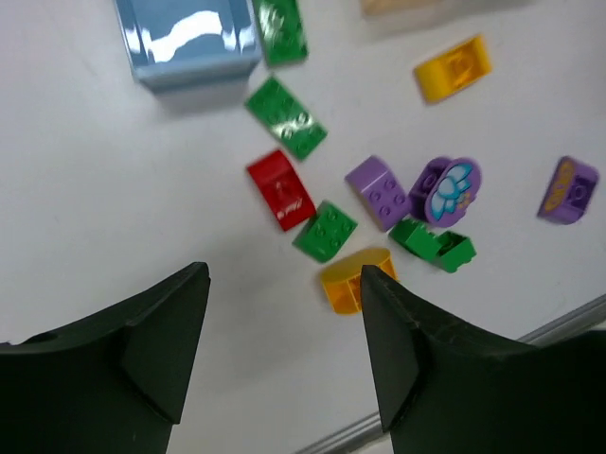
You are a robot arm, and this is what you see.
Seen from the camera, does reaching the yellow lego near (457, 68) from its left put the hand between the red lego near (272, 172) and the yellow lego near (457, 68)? Yes
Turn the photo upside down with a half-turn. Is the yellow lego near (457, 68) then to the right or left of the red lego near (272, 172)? Left
